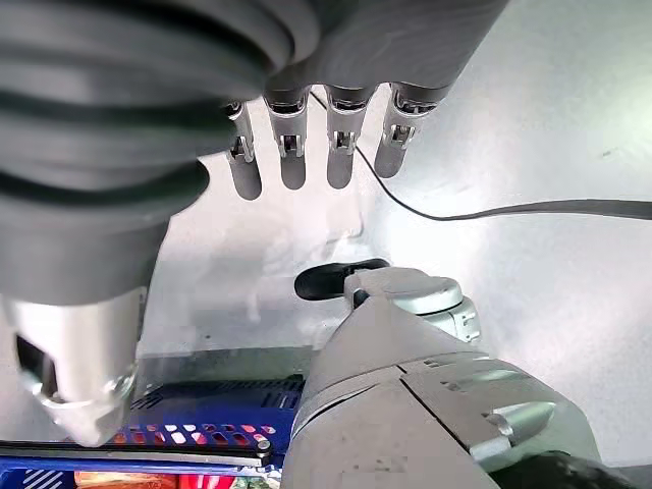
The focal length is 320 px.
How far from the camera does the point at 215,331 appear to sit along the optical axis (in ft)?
2.184

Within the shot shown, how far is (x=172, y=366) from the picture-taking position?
26.35 inches

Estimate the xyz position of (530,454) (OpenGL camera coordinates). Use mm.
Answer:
(52, -46, -75)

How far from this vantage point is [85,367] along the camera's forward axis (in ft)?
0.253

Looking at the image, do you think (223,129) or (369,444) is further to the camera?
(369,444)

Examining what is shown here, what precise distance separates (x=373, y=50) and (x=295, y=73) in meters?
0.021

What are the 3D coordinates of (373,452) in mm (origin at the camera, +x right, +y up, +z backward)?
(19, -58, -96)

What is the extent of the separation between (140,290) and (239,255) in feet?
1.869

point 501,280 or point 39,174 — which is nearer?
point 39,174

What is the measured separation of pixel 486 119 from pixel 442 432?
2.117ft

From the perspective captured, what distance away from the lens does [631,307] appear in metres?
0.604

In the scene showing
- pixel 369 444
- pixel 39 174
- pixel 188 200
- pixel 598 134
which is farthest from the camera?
pixel 598 134

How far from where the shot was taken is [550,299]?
2.010 feet

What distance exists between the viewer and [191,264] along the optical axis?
0.645 metres

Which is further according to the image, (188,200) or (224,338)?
(224,338)

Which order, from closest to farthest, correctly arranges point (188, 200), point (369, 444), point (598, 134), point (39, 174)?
point (39, 174) → point (188, 200) → point (369, 444) → point (598, 134)

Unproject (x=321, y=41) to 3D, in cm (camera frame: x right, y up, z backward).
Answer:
(0.3, 5.1, -7.5)

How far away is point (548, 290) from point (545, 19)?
483 millimetres

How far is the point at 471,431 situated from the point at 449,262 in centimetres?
58.3

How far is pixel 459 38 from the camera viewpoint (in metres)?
0.084

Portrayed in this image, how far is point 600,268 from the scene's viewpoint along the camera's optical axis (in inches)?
23.55

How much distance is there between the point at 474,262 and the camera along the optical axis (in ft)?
2.020

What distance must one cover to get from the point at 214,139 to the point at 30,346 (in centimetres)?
6.1
